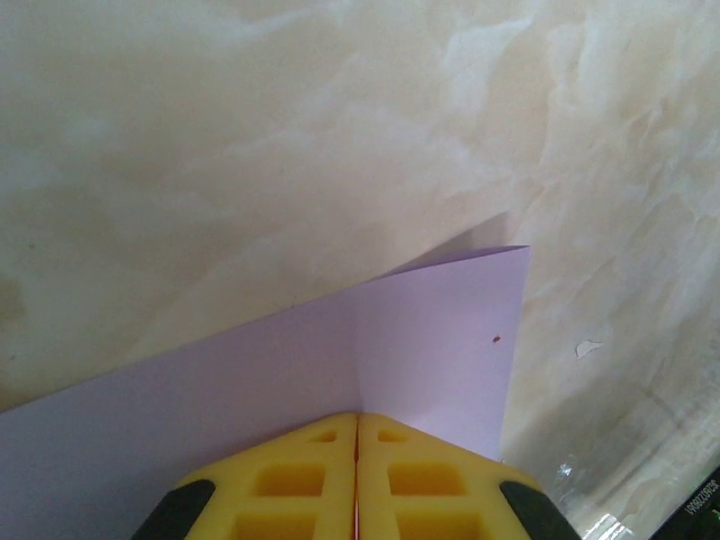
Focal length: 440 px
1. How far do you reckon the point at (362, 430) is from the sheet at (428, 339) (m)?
about 0.025 m
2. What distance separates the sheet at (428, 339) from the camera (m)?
about 0.096 m
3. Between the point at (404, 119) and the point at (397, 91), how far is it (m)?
about 0.005 m
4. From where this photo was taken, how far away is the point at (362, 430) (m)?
about 0.081 m
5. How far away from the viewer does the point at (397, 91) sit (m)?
about 0.071 m
